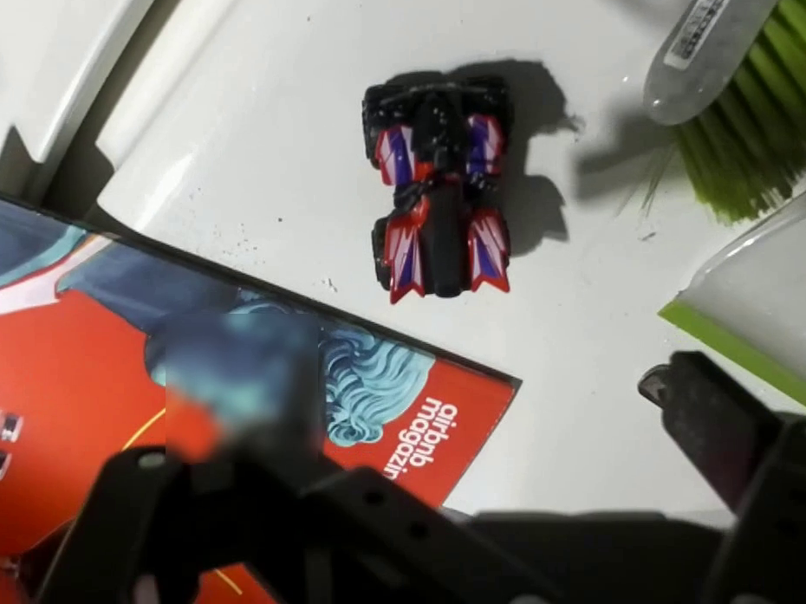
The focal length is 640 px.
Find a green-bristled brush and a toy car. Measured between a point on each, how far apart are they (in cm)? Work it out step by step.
Green-bristled brush: at (778, 46), depth ≈ 23.4 cm
Toy car: at (439, 121), depth ≈ 22.8 cm
Offset across the image ≈ 12.9 cm
Depth offset = 23.4 − 22.8 = 0.6 cm
Total distance = √(offset across the image² + depth offset²) = √(12.9² + 0.6²) = 12.9 cm
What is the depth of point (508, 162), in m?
0.265
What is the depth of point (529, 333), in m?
0.306
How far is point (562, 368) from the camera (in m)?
0.316
